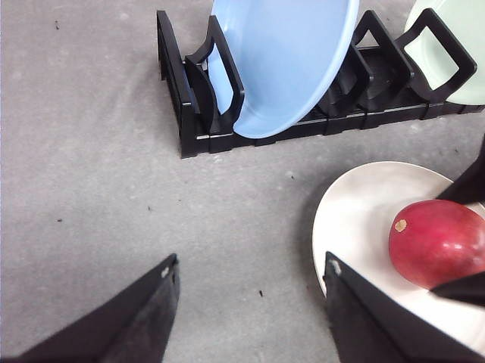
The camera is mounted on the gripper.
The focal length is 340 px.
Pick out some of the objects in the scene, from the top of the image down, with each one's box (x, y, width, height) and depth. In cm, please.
- light blue plate: [208, 0, 150, 138], 32.0 cm
- white plate: [405, 0, 80, 105], 42.8 cm
- black dish rack: [157, 8, 328, 150], 42.2 cm
- white plate: [313, 162, 172, 193], 34.2 cm

